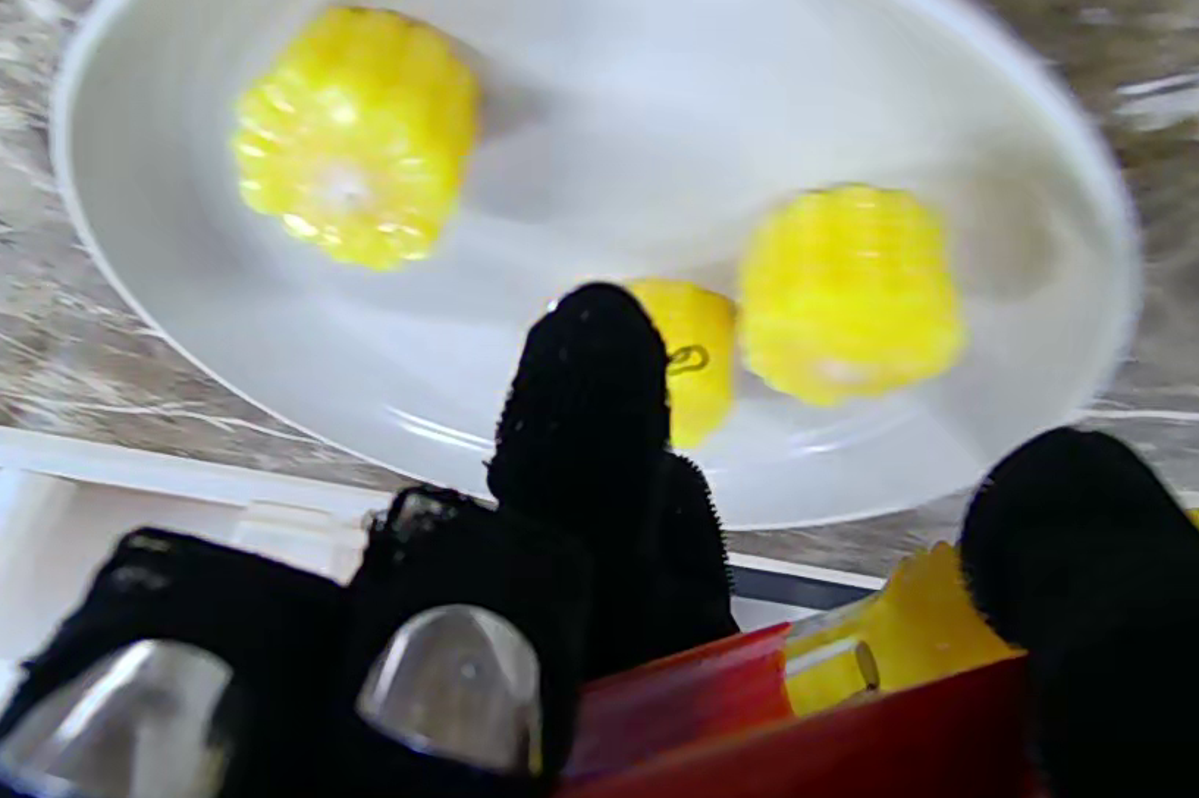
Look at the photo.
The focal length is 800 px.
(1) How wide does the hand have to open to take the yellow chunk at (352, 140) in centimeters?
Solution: 4.1 cm
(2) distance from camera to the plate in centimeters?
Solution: 15.9 cm
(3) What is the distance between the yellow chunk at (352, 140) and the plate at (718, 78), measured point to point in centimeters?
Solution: 7.3 cm
